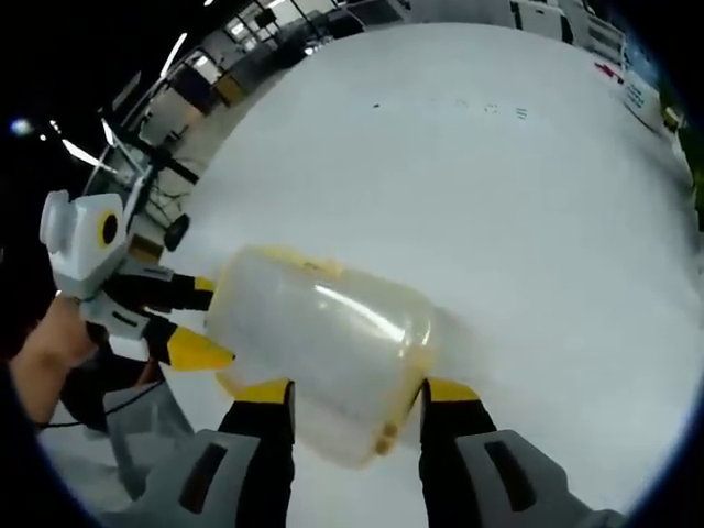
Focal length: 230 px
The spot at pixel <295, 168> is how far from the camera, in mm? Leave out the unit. 310
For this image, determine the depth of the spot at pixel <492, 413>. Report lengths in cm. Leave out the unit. 12.8
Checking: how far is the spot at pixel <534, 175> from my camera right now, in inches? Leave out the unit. 6.5
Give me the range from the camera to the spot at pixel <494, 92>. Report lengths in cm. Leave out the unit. 21.0
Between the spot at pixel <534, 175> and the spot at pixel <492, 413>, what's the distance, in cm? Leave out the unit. 21.6
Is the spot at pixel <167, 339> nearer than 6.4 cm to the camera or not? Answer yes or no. no
